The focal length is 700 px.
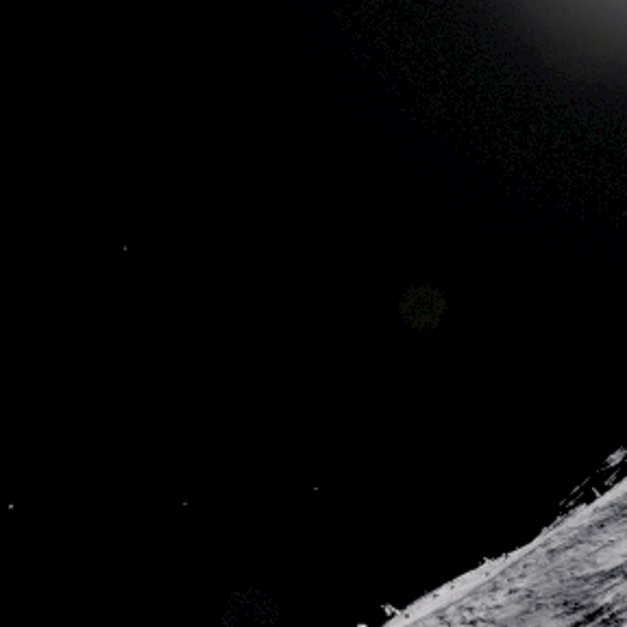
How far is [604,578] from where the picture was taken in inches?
1122

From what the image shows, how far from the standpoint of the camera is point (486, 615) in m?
37.3

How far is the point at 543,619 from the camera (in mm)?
29027

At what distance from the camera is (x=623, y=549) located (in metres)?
30.7

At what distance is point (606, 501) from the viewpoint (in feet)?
161

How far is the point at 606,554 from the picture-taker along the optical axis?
32.3 meters

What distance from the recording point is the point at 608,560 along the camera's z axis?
101 ft
